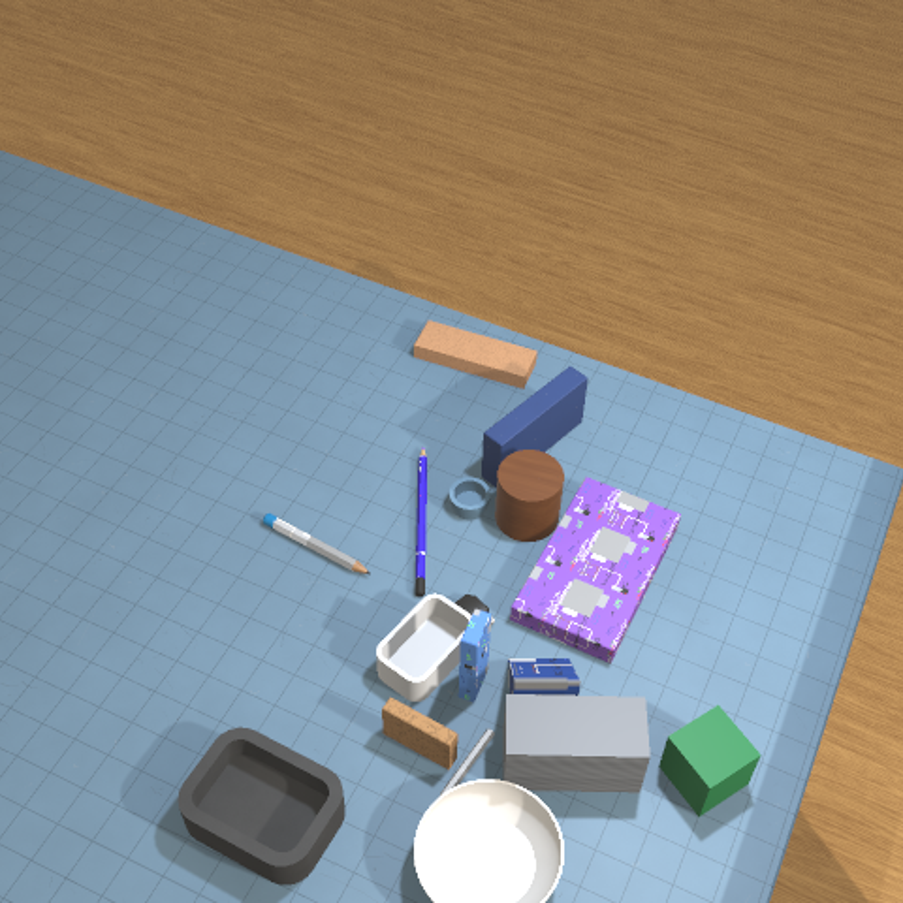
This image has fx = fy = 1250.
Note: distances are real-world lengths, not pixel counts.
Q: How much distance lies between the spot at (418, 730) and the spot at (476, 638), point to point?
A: Around 72 millimetres.
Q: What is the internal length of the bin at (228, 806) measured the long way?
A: Around 77 millimetres.
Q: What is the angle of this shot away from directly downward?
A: Around 40°.
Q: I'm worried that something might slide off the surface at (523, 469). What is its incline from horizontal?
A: Around 0°.
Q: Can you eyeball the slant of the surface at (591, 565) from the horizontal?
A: Around 0°.
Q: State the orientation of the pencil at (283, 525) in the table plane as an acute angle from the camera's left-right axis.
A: Around 32°.
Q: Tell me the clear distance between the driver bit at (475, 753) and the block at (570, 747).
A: Around 6 millimetres.
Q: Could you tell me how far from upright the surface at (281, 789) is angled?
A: Around 90°.
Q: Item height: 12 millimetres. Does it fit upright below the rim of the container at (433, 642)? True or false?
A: True.
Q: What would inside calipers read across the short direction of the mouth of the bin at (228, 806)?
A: Around 53 millimetres.
